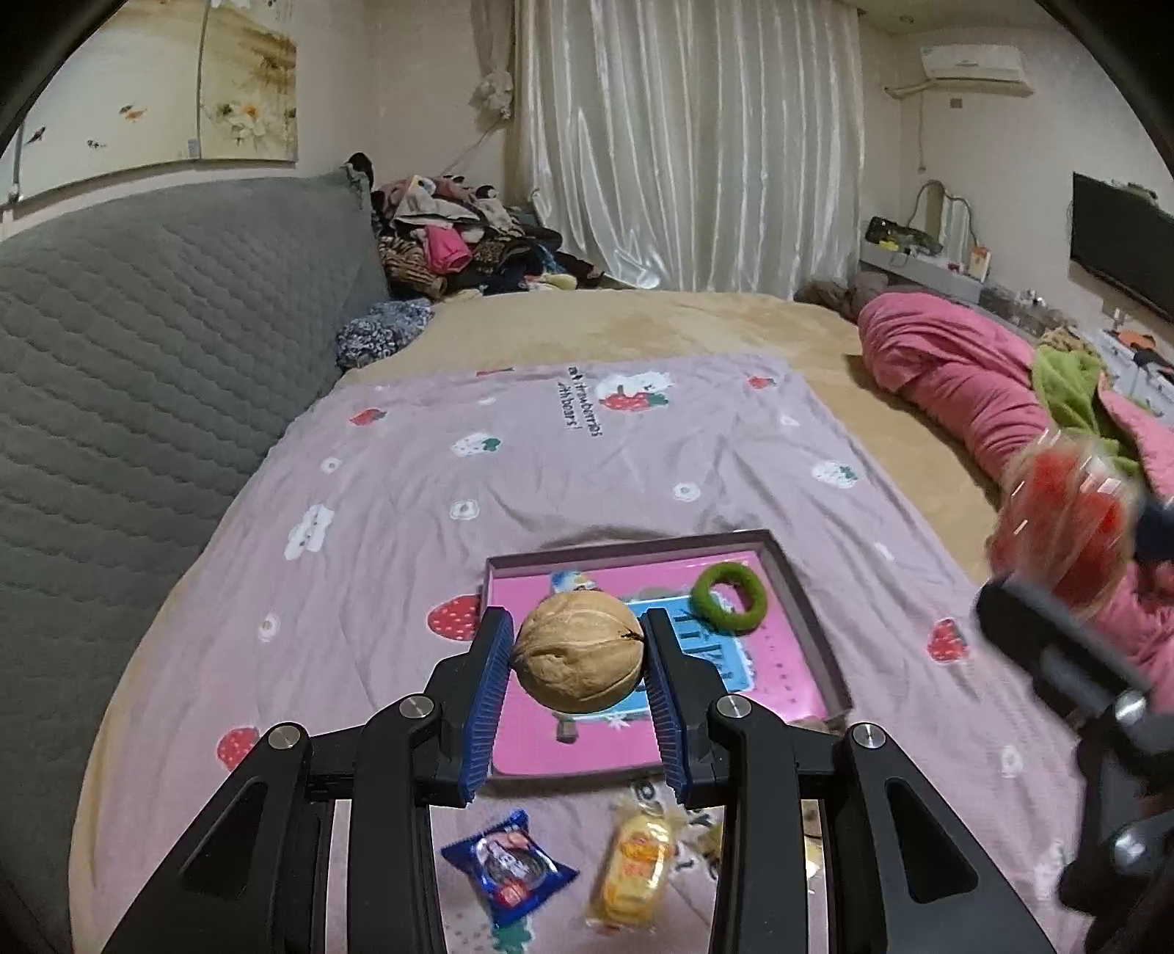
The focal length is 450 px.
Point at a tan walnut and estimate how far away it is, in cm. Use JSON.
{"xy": [578, 652], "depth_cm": 10.3}
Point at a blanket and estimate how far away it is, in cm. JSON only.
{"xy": [514, 456], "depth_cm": 62.8}
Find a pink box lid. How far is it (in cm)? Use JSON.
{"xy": [800, 624], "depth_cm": 39.5}
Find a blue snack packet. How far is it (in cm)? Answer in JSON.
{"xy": [507, 870], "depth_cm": 22.9}
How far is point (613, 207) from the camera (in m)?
2.03
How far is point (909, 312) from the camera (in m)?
0.70
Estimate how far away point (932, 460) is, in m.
0.62
